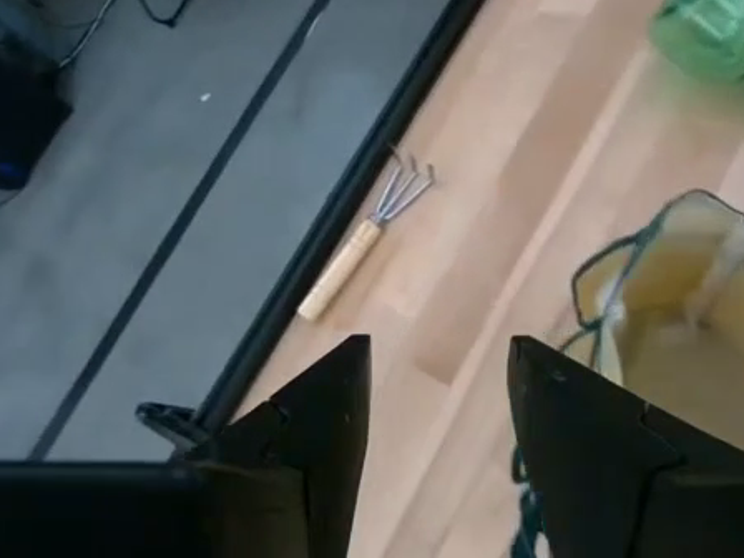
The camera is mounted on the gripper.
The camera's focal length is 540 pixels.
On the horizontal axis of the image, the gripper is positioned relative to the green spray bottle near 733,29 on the left.
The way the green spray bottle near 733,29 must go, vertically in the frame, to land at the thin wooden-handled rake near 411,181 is down.
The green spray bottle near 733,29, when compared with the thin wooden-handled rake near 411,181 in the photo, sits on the right.
